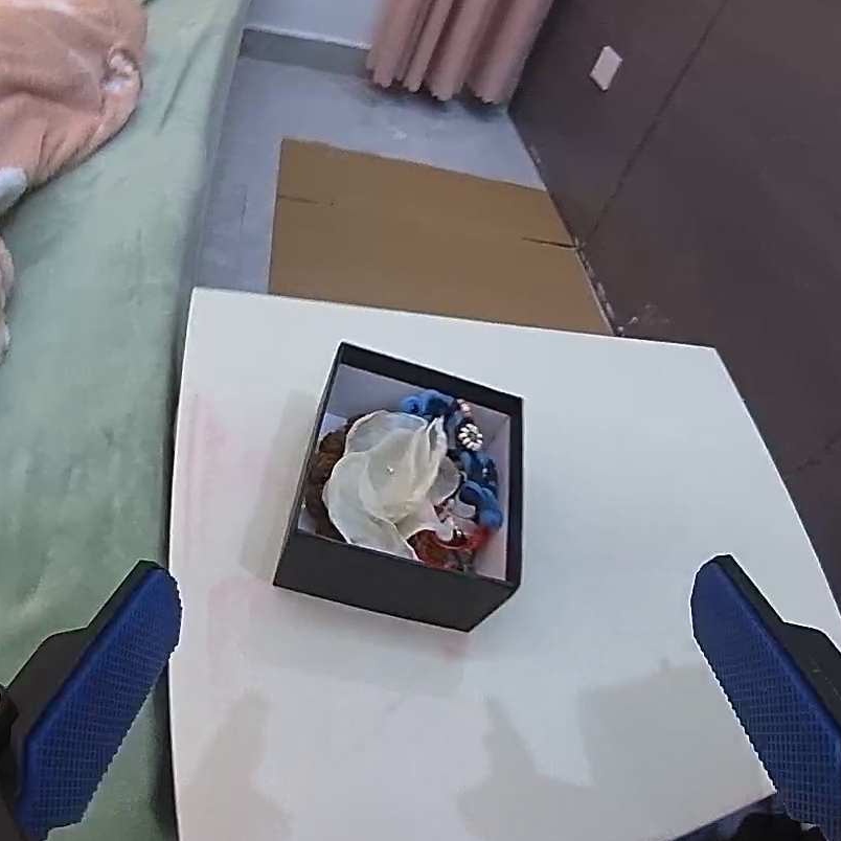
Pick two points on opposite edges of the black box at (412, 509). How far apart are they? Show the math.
True size: about 13.1 cm
Edge pixels: (386, 613), (448, 374)
Size in pixels = sqrt((448 - 386)^2 + (613 - 374)^2) = 247 px
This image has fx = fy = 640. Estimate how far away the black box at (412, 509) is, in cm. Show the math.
Distance from the camera = focal length * true size / size in pixels = 640 * 13.1 / 247 = 33.9 cm
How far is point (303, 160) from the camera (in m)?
1.353
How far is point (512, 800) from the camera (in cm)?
25.8
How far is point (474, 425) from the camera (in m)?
0.331
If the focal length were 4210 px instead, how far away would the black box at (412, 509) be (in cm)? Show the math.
Distance from the camera = focal length * true size / size in pixels = 4210 * 13.1 / 247 = 223.3 cm
